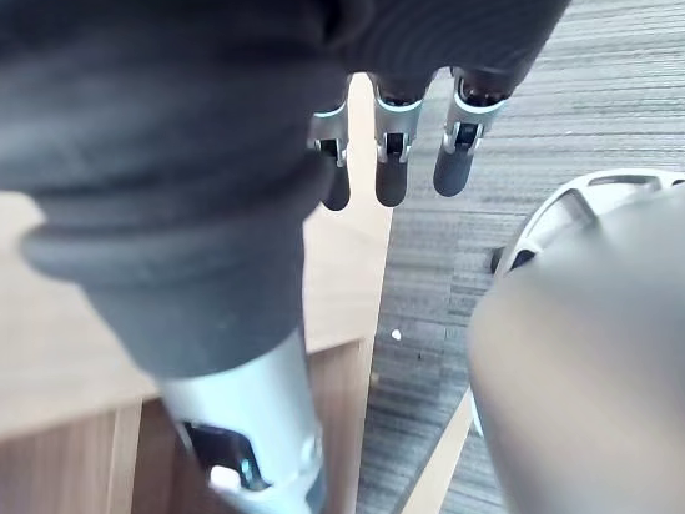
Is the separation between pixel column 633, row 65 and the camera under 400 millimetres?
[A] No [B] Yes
A
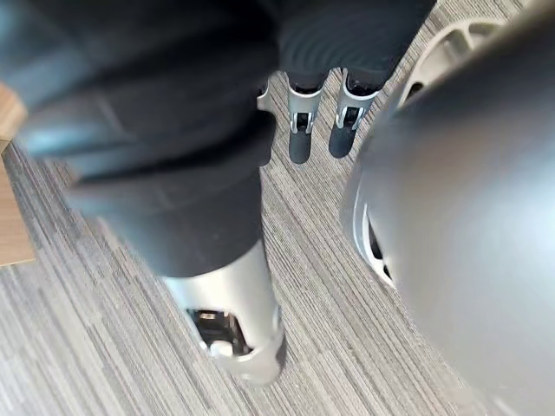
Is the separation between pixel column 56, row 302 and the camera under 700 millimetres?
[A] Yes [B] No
B
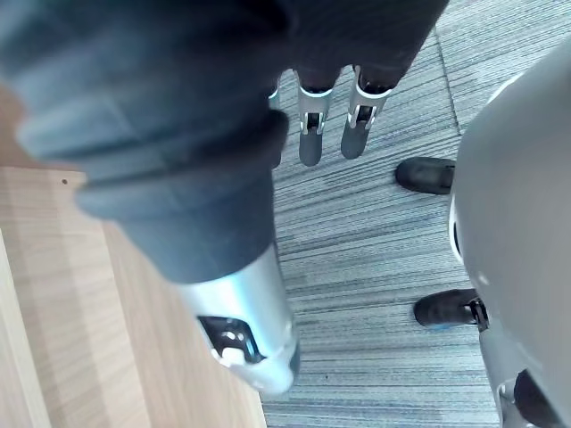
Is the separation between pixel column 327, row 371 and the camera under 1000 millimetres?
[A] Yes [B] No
A
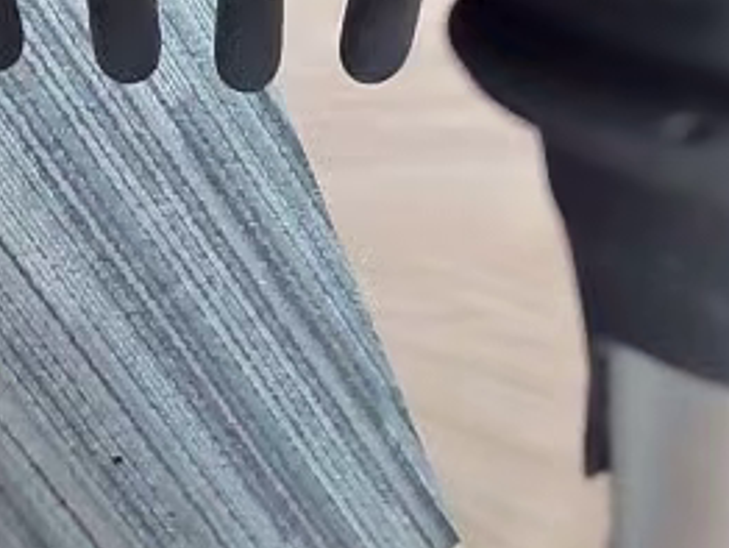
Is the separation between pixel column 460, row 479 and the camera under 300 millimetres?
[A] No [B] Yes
A
